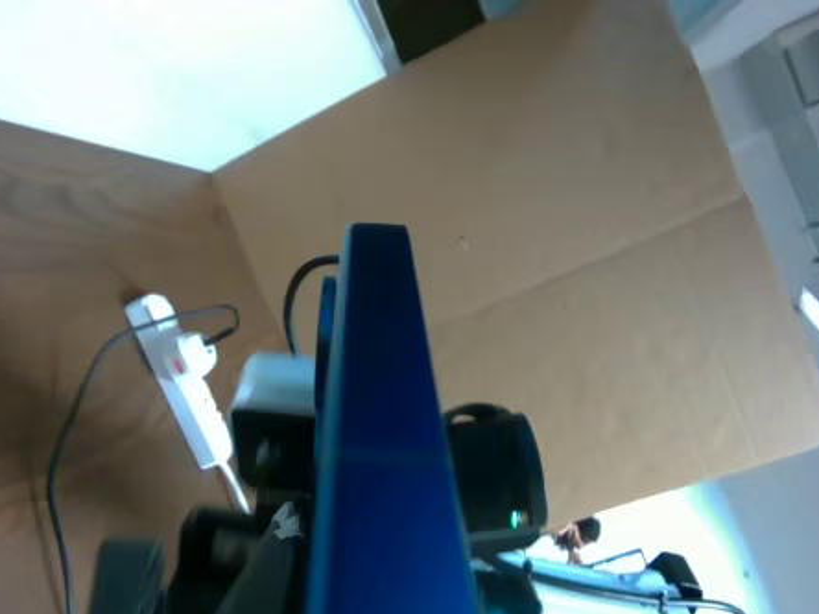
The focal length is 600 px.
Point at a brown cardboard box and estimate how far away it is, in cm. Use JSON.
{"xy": [532, 146], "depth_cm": 93.8}
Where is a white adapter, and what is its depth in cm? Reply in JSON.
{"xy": [179, 356], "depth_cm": 63.9}
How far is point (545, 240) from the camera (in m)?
0.96
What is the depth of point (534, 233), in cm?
96.0
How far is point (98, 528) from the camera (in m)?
0.50
